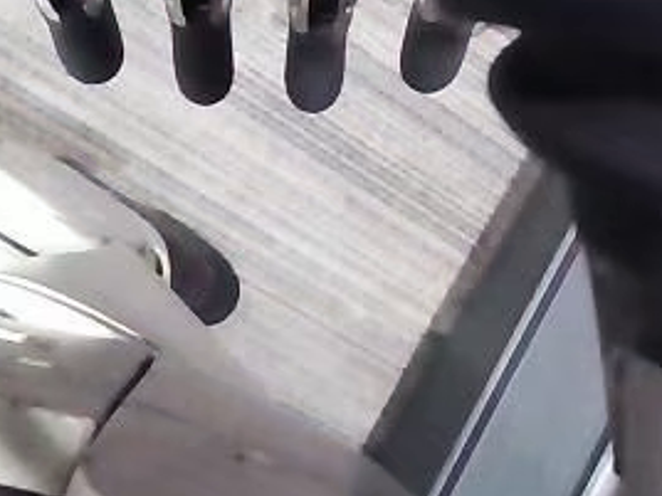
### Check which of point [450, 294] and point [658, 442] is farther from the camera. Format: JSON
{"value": "point [450, 294]"}

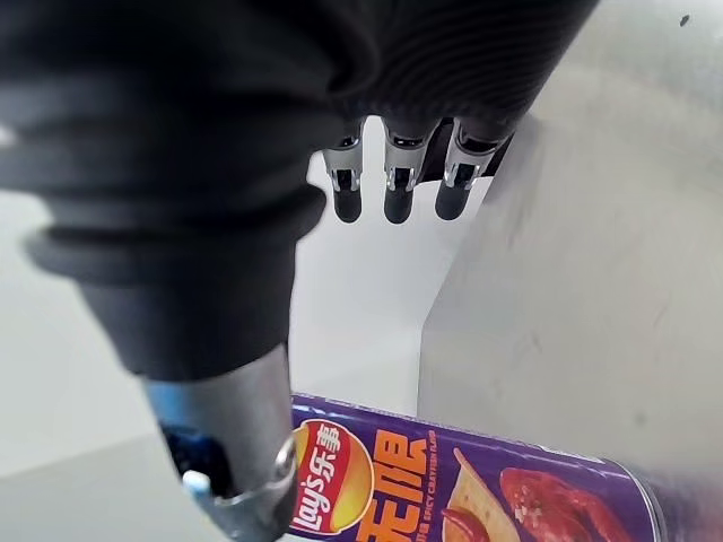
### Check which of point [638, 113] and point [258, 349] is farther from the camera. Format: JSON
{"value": "point [638, 113]"}

